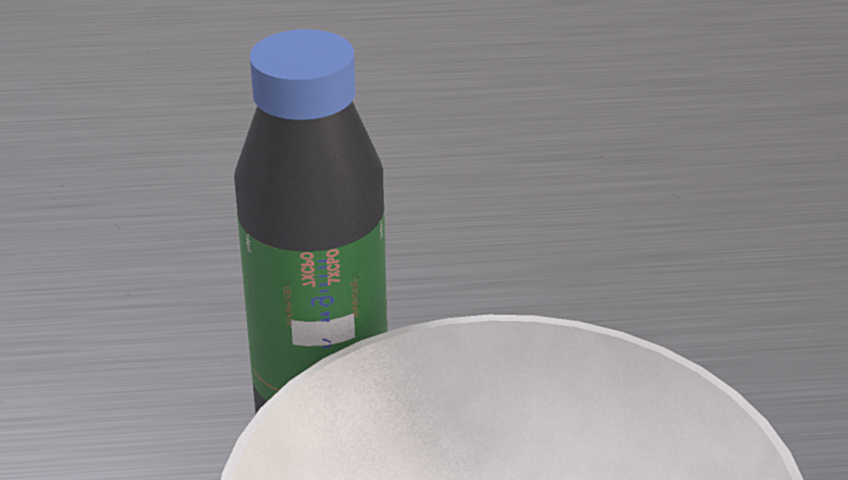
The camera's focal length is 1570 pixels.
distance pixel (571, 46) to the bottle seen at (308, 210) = 0.305 m
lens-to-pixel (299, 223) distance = 0.459 m
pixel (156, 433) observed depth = 0.518 m
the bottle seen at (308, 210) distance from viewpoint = 0.457 m
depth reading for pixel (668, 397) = 0.479 m
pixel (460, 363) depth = 0.494 m
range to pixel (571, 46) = 0.733 m
